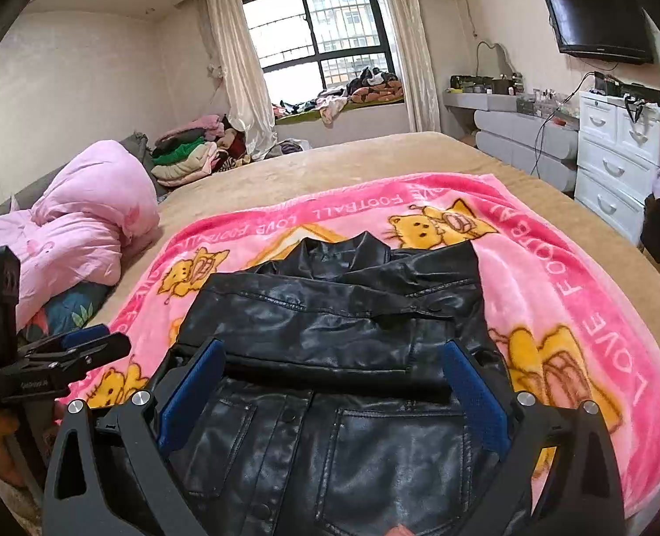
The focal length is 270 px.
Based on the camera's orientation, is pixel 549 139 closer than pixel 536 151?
Yes

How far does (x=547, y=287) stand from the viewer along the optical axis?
0.304 meters

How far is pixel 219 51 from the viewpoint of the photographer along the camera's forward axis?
6.322 feet

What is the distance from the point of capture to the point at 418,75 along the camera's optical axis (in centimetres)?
209.7

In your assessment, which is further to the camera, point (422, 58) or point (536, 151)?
point (422, 58)

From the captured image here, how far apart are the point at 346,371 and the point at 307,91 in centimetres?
350.6

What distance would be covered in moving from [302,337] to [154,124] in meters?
2.959

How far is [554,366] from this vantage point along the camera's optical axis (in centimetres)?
21.1

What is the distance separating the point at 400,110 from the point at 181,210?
2.349m

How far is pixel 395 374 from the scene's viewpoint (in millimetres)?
251

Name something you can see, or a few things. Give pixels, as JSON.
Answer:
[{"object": "blanket", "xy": [577, 294]}, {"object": "pink quilt", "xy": [85, 223]}]

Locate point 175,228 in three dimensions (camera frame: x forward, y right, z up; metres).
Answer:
(0.999, -0.649, 0.165)

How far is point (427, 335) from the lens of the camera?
267mm

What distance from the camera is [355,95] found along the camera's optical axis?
2.412 m

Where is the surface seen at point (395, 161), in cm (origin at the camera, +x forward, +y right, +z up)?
(102.0, 26.7, 43.2)

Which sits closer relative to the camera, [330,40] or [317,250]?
[317,250]

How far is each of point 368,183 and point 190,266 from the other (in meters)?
0.567

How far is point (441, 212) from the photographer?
558 mm
